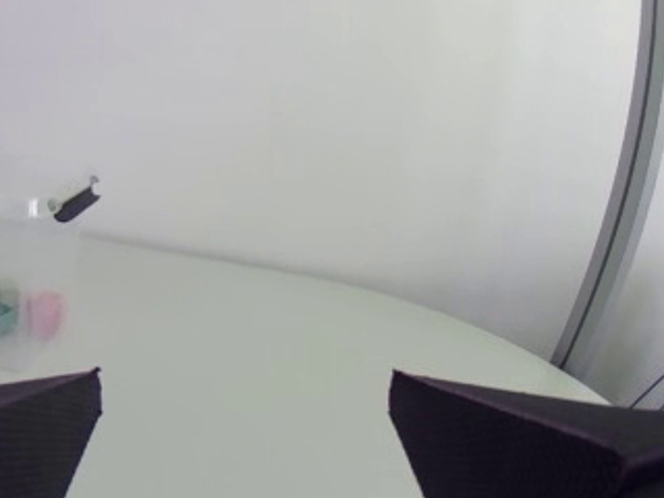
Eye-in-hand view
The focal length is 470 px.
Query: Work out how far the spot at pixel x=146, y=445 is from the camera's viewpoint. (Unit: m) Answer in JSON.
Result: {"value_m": 0.337}
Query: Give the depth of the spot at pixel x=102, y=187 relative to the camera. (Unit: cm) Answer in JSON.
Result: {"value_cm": 73.5}
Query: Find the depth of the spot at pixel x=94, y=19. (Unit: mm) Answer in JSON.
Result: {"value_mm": 643}
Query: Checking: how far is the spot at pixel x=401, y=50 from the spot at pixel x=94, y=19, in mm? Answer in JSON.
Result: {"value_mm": 513}
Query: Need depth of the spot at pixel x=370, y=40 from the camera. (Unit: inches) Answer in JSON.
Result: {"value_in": 28.4}
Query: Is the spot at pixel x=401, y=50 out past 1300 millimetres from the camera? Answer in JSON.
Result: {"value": false}
